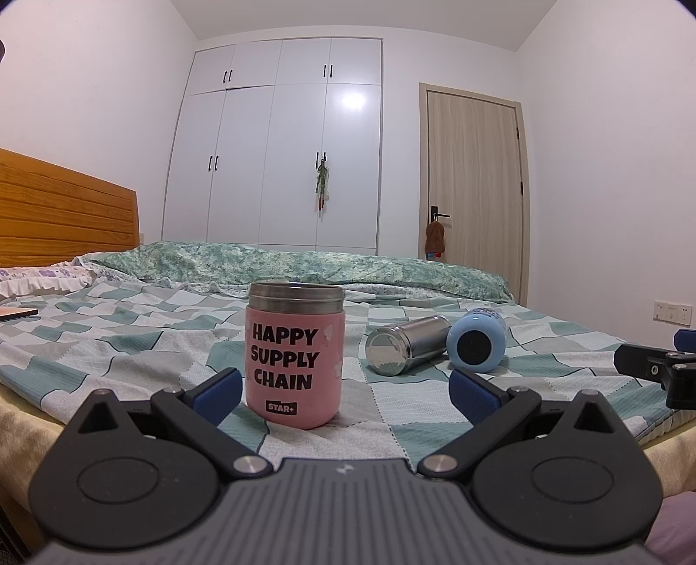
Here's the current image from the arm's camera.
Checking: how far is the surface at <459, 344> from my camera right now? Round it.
40 cm

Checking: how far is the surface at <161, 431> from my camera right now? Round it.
8 cm

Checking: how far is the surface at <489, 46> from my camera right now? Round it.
216 cm

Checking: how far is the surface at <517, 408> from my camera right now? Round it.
8 cm

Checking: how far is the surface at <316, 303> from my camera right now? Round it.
23 cm

